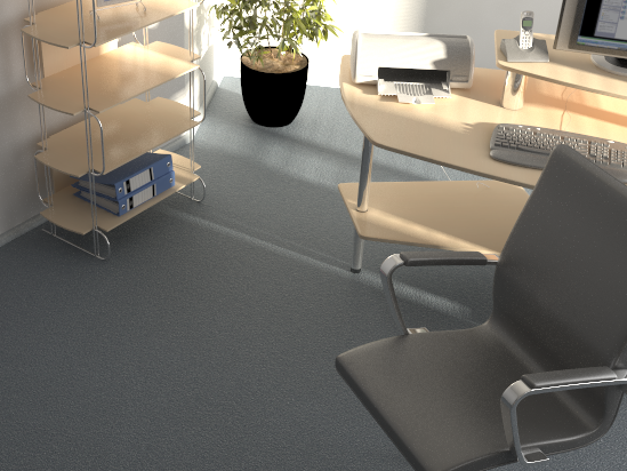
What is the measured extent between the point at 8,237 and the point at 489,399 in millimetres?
2207

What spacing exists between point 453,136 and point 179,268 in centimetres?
121

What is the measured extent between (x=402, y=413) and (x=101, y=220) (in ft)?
6.00

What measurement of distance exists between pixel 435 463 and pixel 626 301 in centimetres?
60

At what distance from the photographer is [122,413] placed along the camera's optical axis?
321cm

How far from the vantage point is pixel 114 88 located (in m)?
3.75

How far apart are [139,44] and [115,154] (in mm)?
555

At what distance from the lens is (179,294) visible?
3.76 m

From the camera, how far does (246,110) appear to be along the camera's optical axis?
5102 millimetres

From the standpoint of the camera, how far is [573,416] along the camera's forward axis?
2.59 meters

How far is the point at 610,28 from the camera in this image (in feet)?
11.3

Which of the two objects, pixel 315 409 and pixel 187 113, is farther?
pixel 187 113

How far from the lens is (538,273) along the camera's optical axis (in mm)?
2653

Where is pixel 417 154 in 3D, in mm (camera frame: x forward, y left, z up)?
(3243, -331, 257)

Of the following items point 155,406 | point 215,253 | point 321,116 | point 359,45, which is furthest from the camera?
point 321,116

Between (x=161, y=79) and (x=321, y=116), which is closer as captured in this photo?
(x=161, y=79)

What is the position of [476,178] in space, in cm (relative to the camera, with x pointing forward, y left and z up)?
(465, -75, 26)

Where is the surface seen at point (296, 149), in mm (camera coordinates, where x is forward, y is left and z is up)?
(4787, 81, 406)

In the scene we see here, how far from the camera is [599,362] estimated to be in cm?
248

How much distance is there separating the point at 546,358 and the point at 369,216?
1.22m

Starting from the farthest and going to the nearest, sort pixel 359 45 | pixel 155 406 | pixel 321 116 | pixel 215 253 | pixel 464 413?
pixel 321 116
pixel 215 253
pixel 359 45
pixel 155 406
pixel 464 413

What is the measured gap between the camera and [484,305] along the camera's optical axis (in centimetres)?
382

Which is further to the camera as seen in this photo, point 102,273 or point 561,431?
point 102,273
